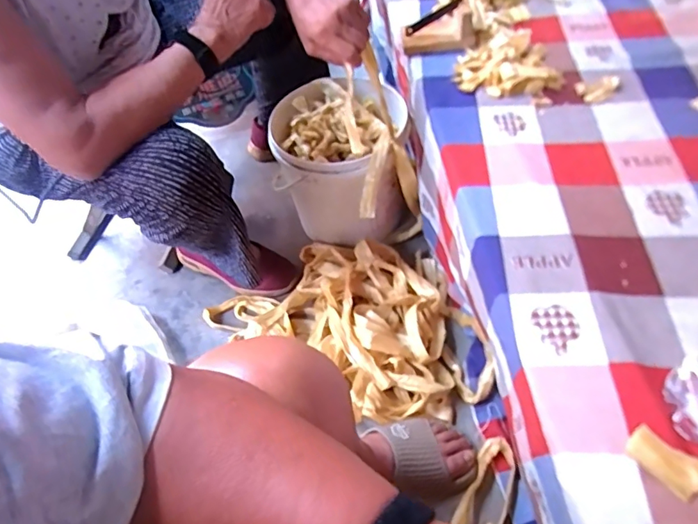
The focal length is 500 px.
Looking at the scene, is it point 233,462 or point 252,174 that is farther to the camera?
point 252,174

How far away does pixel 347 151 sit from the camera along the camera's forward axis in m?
0.862

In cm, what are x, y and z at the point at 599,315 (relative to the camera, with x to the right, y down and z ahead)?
(24.0, 5.1, 47.4)

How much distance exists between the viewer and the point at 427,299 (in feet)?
2.737

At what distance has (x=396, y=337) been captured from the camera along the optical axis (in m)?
0.810

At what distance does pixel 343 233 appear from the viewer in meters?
0.978

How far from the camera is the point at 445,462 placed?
0.714 meters

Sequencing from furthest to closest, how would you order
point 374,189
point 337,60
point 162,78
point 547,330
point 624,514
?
1. point 374,189
2. point 337,60
3. point 162,78
4. point 547,330
5. point 624,514

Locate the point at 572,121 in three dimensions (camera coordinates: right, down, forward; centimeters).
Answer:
(28.7, -18.0, 63.6)

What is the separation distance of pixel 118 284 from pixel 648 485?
0.991 metres

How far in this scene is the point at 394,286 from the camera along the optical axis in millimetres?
868

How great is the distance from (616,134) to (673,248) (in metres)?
0.174

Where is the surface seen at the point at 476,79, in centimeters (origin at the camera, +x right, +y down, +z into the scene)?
(17.9, -25.6, 69.6)

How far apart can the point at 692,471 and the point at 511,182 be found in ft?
1.116

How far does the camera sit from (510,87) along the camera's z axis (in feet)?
2.216

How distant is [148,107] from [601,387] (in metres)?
0.558

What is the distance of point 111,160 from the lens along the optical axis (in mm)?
598

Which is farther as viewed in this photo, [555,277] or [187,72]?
[187,72]

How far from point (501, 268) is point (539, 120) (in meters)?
0.243

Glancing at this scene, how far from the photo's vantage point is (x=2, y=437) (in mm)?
204

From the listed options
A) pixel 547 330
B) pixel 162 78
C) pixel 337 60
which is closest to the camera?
pixel 547 330

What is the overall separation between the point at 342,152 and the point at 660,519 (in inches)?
26.25

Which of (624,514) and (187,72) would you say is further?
(187,72)
